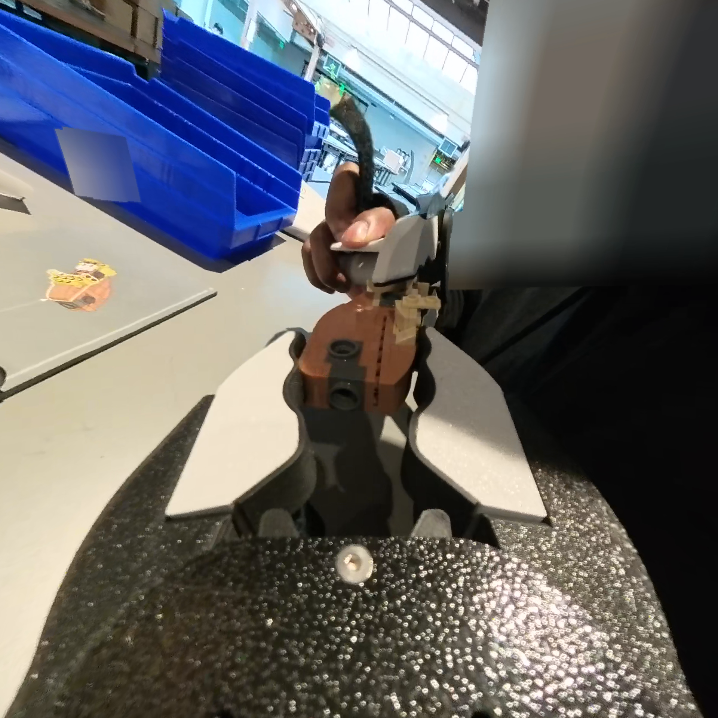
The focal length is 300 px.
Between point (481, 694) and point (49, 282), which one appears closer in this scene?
point (481, 694)

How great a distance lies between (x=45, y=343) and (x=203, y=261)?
0.189m

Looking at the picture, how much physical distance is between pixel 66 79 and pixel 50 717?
447 millimetres

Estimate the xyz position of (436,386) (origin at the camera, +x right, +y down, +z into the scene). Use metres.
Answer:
(0.024, 0.009, 0.093)

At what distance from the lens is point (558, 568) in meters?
0.052

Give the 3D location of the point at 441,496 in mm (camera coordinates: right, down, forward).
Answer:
(18, 30, 66)

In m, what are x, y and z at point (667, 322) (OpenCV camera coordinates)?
(0.190, -0.022, 0.185)

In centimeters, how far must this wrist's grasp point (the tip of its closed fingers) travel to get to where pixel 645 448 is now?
17.5

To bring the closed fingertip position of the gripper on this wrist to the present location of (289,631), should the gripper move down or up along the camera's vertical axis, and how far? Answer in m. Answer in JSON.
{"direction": "down", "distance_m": 0.049}

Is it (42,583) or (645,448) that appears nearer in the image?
(42,583)

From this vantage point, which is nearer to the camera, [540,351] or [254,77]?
[540,351]

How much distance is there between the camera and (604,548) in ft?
0.180

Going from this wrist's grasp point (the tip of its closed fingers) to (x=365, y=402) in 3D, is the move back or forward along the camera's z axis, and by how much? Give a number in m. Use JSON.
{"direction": "back", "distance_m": 0.037}

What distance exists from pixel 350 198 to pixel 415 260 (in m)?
0.070

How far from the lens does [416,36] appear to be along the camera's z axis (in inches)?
177.95

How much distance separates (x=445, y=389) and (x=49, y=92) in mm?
455

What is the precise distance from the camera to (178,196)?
0.318 m

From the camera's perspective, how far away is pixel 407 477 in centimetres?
7.8

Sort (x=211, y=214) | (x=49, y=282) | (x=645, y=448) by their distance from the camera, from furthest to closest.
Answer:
(x=211, y=214)
(x=49, y=282)
(x=645, y=448)

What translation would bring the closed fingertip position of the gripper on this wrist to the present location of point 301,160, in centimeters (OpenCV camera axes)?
(-12.0, -40.4, 48.8)

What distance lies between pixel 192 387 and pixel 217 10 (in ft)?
22.672

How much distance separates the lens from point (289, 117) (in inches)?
23.05

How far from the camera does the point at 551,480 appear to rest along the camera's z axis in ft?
0.218

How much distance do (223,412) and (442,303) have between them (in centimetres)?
19.8

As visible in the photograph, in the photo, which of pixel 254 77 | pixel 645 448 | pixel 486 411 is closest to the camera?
pixel 486 411

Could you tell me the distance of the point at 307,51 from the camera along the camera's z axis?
4.828 meters

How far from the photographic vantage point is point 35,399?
0.535ft
